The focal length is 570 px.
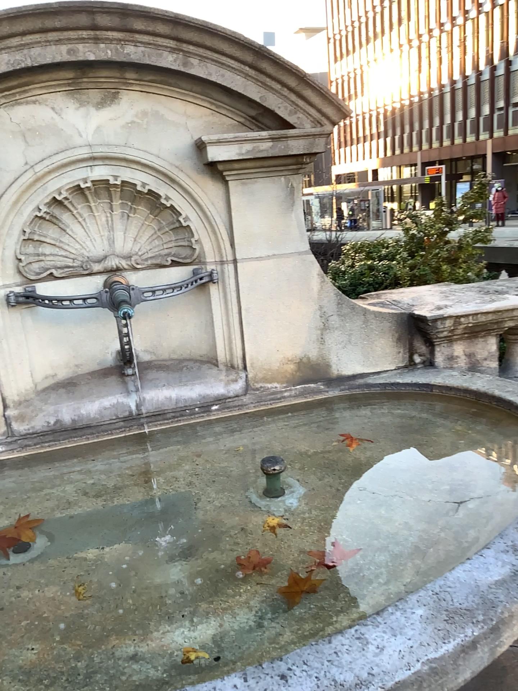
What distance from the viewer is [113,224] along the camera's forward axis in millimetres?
2188

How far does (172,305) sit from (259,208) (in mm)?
514

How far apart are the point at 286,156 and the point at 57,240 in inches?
35.3

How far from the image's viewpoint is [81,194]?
2104 mm

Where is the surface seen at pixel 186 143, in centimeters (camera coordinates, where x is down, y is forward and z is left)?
(-71, 209, 26)

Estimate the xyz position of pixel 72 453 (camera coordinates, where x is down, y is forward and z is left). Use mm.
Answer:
(448, 2221, 717)

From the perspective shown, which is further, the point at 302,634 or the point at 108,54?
the point at 108,54

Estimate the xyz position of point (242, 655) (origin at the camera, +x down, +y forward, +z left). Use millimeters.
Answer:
(607, 1095, 29)

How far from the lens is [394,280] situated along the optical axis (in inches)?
141

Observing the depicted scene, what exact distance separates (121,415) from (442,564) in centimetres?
136

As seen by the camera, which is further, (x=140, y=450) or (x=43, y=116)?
(x=140, y=450)

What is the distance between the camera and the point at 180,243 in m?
2.26

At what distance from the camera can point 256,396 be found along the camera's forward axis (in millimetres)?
2363

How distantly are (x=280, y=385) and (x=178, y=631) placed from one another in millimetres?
1235

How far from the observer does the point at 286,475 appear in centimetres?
235

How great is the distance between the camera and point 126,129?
2029 mm

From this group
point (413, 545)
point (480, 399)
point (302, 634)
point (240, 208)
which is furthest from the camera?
point (480, 399)

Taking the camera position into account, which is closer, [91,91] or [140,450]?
[91,91]

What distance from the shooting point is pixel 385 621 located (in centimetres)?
110

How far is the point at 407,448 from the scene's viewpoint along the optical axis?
243 cm

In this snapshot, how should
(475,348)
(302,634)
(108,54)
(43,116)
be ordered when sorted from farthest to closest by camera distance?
(475,348), (43,116), (108,54), (302,634)

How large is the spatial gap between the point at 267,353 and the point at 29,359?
0.91m

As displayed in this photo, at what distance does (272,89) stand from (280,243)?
557mm
